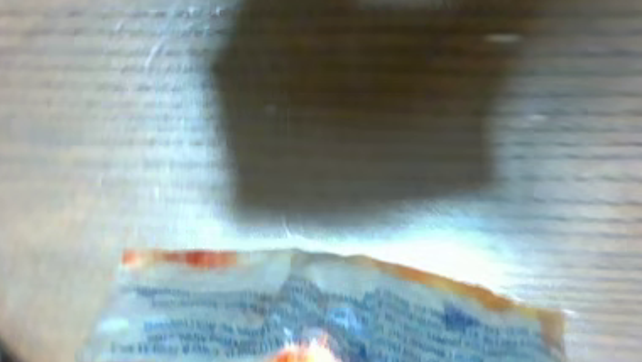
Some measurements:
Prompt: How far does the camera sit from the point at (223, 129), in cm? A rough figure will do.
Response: 11 cm

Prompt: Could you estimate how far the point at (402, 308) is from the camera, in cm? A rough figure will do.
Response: 7 cm

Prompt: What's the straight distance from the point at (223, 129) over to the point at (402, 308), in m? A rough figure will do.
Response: 0.06 m

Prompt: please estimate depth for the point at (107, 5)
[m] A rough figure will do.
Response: 0.10 m

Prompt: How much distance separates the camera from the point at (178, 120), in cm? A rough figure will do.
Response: 11 cm

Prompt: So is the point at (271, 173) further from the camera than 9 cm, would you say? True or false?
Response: true

